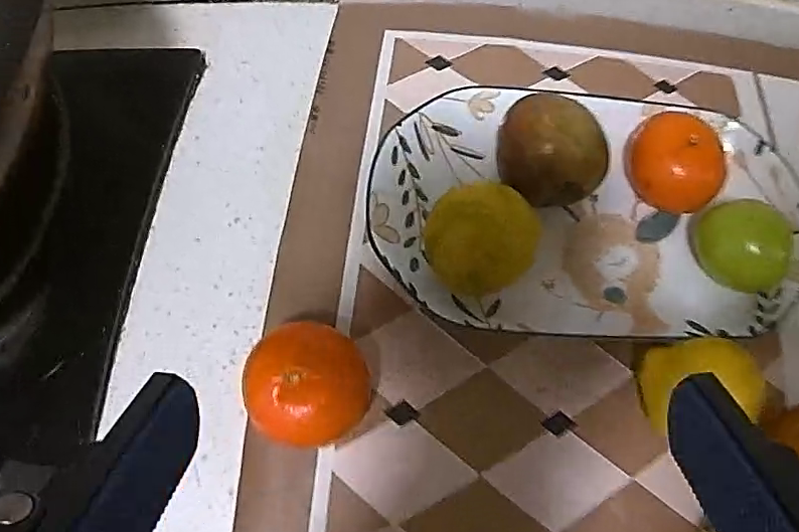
the yellow lemon seen at (478, 233) - width: 2.3 inches
the floral plate vs the yellow lemon seen at (478, 233) nearer: the yellow lemon
d(the floral plate seen at (613, 271), the yellow lemon seen at (478, 233)): 3.9 inches
